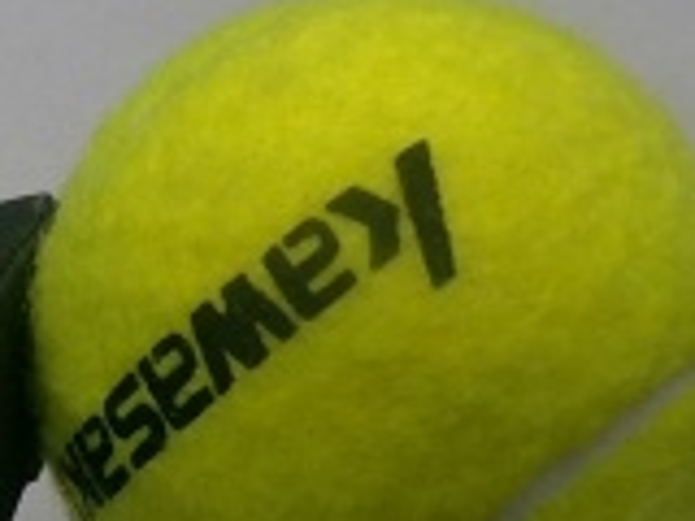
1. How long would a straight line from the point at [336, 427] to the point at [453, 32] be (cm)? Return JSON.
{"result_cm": 3.3}
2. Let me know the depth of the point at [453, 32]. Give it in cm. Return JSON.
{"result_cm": 7.7}
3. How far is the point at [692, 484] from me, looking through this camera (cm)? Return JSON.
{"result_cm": 7.7}
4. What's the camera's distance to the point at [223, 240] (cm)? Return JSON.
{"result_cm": 7.1}
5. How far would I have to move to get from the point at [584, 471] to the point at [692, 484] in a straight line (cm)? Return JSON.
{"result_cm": 1.1}
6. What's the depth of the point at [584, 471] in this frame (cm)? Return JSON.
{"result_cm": 7.2}
